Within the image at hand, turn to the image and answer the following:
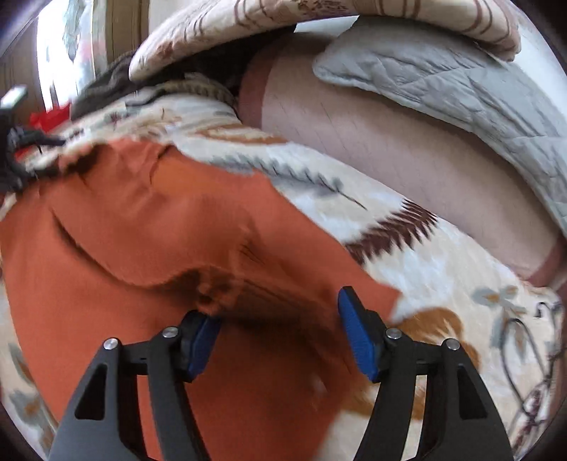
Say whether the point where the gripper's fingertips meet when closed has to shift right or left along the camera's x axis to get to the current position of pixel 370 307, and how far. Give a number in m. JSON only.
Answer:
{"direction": "right", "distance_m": 0.060}

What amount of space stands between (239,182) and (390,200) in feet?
0.634

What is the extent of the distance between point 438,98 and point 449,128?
0.243ft

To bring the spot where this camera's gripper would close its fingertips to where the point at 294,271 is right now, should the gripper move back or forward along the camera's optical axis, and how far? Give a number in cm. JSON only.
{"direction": "forward", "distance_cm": 2.1}

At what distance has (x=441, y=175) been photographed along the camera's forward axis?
0.249 m

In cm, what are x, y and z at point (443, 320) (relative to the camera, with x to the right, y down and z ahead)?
(15.7, 8.4, 15.5)

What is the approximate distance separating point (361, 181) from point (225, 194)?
0.600 ft

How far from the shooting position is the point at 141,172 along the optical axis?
0.226 metres

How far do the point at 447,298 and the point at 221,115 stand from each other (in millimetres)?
463

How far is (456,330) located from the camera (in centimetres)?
14.7

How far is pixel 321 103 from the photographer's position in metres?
0.297

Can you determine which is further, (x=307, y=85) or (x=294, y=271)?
(x=307, y=85)

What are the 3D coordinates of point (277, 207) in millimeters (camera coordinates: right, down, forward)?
(-3, -23, 192)

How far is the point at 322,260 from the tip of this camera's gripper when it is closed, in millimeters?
50

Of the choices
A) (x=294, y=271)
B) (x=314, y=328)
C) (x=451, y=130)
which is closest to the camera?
(x=314, y=328)

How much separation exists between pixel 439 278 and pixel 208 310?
227 millimetres

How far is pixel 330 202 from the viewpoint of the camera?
0.773 feet

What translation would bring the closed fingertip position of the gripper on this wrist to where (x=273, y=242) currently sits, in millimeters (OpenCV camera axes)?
(-7, -29, 40)

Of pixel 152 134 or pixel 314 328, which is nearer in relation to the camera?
pixel 314 328

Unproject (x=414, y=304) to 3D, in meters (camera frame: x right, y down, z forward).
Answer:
(0.122, 0.065, 0.166)

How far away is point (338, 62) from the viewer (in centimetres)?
20.4

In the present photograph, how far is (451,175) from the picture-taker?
0.239 metres

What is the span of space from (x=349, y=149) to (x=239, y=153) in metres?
0.169

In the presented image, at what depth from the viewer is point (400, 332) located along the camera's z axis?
2.86 inches

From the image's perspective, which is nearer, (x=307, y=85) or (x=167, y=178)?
(x=167, y=178)

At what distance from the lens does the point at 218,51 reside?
12.69 inches

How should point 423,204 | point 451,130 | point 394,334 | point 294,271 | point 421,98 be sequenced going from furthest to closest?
point 423,204, point 451,130, point 421,98, point 294,271, point 394,334
